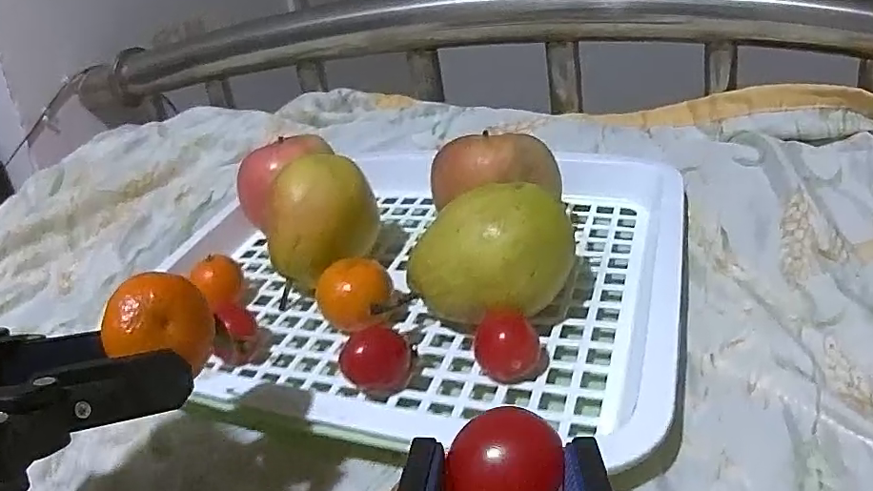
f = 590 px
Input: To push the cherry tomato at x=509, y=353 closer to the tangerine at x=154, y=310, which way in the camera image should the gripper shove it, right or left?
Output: left
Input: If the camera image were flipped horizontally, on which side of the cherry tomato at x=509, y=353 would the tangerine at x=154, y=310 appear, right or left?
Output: right
